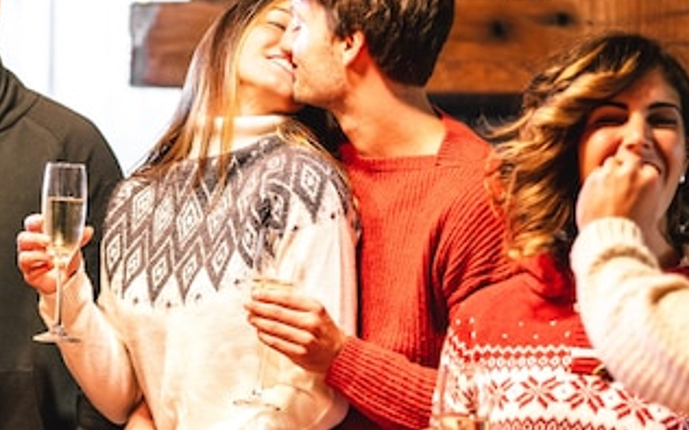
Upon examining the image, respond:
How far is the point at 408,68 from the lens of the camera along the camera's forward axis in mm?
2544

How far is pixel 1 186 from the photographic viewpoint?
2.83m

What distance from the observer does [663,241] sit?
2.13m

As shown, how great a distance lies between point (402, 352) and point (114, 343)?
0.45m

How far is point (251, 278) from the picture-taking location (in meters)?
2.47

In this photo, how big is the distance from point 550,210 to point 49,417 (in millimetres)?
1049

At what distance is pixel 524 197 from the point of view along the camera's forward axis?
2151 millimetres

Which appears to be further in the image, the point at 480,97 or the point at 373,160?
the point at 480,97

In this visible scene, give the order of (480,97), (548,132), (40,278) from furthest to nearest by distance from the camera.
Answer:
(480,97)
(40,278)
(548,132)

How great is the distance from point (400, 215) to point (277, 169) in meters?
0.19

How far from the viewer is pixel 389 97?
2546 millimetres

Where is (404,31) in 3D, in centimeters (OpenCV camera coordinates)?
(9, -26, 252)

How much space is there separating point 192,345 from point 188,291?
0.08m

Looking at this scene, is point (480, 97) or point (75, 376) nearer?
point (75, 376)

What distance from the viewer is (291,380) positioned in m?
2.39

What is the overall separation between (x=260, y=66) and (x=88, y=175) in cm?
42

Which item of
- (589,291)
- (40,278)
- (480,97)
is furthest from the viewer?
(480,97)

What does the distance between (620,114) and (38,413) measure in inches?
46.1

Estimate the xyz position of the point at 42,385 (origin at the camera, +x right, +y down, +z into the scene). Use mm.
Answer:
(-488, 275, 2801)

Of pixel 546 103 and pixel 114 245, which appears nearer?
pixel 546 103

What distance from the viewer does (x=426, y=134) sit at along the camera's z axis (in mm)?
2543

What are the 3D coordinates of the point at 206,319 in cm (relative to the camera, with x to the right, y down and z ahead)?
(-20, 15, 248)

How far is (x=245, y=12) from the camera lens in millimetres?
2622
